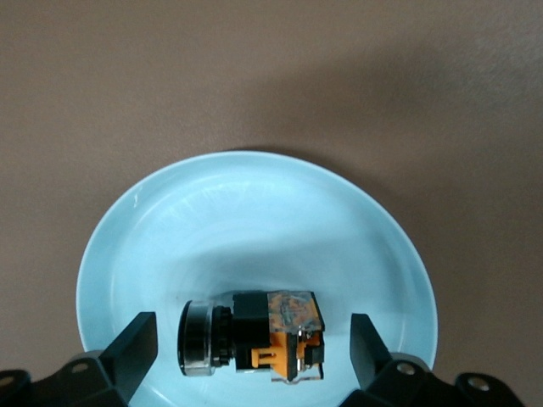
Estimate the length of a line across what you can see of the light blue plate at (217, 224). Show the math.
Physical span ≈ 17.3 cm
Edges: (79, 278), (428, 278)
Apparent span = 428 − 79 = 349 px
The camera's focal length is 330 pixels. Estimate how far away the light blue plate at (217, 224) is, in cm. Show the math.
Depth = focal length × physical span ÷ apparent span = 330 × 17.3 ÷ 349 = 16.4 cm
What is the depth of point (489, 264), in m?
0.164
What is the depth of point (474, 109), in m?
0.148
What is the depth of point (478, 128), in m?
0.150
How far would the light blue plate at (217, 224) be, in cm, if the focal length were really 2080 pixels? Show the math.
Depth = focal length × physical span ÷ apparent span = 2080 × 17.3 ÷ 349 = 103.1 cm
